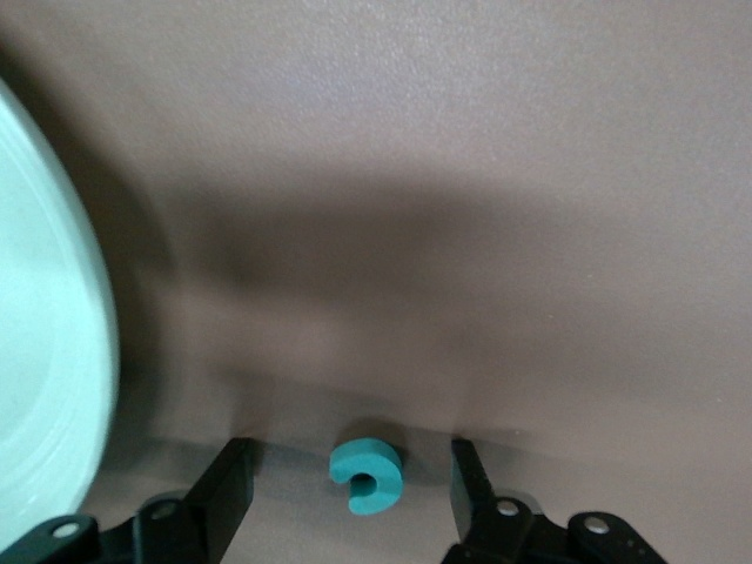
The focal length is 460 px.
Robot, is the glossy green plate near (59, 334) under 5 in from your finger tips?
yep
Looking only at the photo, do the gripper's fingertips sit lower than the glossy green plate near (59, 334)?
yep
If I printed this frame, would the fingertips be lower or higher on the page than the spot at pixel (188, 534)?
higher
